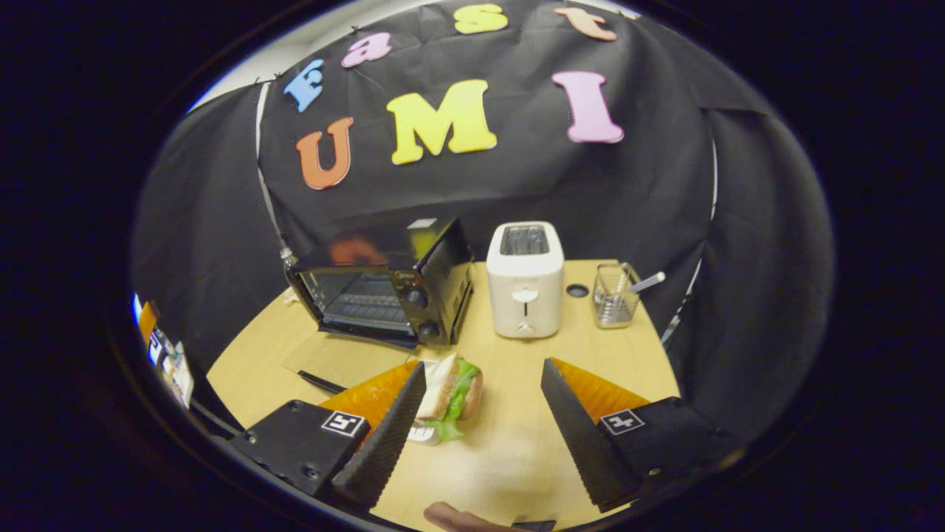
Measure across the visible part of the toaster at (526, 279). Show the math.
Actual span ≈ 12.3 cm
Endpoints: (488, 279), (562, 279)
Apparent span = 562 − 488 = 74 px
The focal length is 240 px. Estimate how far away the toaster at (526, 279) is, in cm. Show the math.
Distance from the camera = focal length × actual span ÷ apparent span = 240 × 12.3 ÷ 74 = 39.9 cm
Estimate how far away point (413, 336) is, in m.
0.429
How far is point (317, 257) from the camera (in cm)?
44.2
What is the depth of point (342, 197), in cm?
77.8
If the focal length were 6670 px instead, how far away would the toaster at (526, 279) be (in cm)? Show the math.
Distance from the camera = focal length × actual span ÷ apparent span = 6670 × 12.3 ÷ 74 = 1108.7 cm
